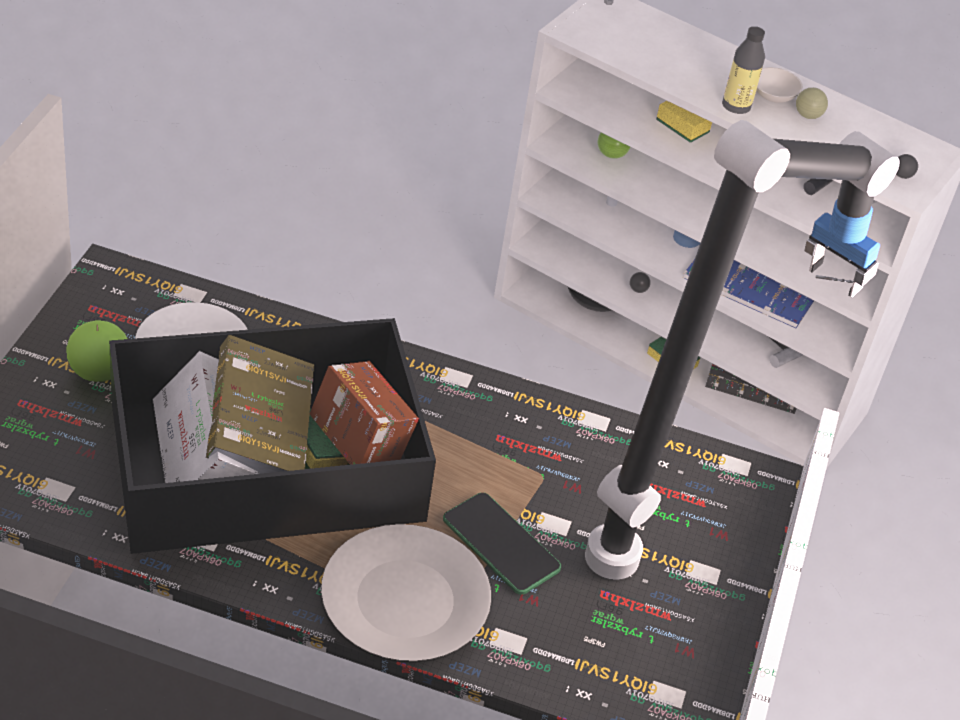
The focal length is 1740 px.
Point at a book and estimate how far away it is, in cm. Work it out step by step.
Position in the image: (260, 407)
Endpoints: (213, 400), (309, 412)
Size in pixels = sqrt((309 - 213)^2 + (412 - 400)^2) = 97 px
Actual size: about 12.9 cm
Distance = focal length * actual size / size in pixels = 1740 * 12.9 / 97 = 231.4 cm
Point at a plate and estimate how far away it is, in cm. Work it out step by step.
Position in the image: (406, 592)
Endpoints: (322, 592), (490, 592)
Size in pixels = 490 - 322 = 168 px
Actual size: about 20.9 cm
Distance = focal length * actual size / size in pixels = 1740 * 20.9 / 168 = 216.5 cm
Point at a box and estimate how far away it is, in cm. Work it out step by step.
Position in the image: (363, 414)
Endpoints: (326, 373), (399, 459)
Size in pixels = sqrt((399 - 326)^2 + (459 - 373)^2) = 113 px
Actual size: about 14.5 cm
Distance = focal length * actual size / size in pixels = 1740 * 14.5 / 113 = 223.3 cm
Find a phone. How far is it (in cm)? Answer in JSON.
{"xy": [502, 543], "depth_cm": 224.6}
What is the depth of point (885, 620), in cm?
319.9
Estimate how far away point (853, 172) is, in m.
1.994
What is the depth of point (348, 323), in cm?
234.1
